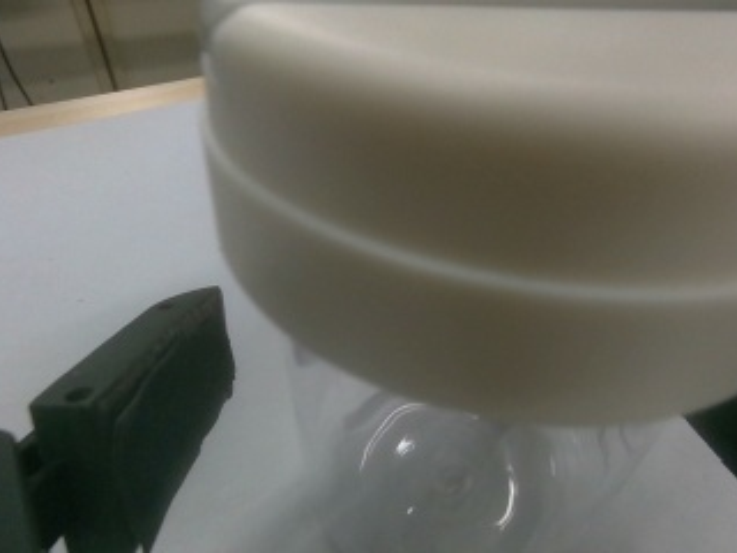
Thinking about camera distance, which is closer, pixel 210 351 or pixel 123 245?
pixel 210 351

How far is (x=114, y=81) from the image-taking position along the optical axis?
1.296 meters

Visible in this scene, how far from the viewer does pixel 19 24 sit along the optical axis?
111.7 centimetres

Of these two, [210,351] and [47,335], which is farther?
[47,335]

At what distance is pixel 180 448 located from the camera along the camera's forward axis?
7.8 cm

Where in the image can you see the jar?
[533, 173]

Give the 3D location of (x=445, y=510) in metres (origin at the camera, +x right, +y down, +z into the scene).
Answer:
(0.020, 0.061, 0.128)

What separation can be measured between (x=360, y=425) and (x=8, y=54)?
136.3 cm

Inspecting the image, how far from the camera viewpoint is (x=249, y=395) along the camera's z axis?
15.6 cm

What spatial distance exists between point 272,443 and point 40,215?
16.1 cm

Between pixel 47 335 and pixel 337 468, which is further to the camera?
pixel 47 335

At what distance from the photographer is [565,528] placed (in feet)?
0.408

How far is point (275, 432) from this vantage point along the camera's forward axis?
0.146 meters

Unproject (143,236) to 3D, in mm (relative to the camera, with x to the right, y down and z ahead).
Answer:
(-94, -17, 216)

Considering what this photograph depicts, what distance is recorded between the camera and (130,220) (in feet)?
0.737

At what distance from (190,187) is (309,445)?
15.4 centimetres

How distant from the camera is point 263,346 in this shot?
0.560ft
